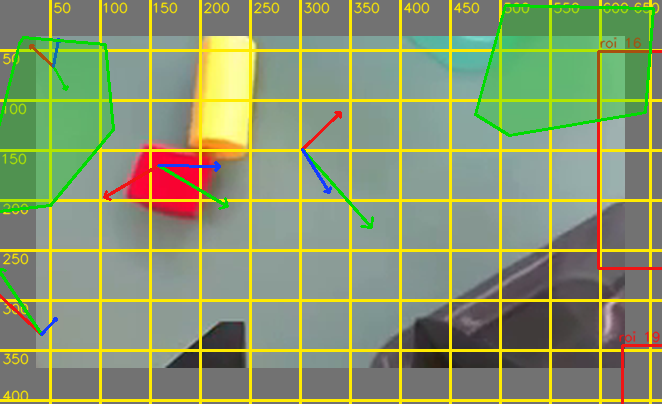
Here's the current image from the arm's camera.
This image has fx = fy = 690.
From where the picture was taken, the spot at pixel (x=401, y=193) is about 35.5 cm away.
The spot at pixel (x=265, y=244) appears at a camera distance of 35.0 cm.
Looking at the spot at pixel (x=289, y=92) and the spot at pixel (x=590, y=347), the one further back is the spot at pixel (x=289, y=92).
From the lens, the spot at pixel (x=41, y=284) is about 35.0 cm away.
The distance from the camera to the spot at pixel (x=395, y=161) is 36.1 cm.
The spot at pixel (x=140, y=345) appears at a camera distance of 33.7 cm.
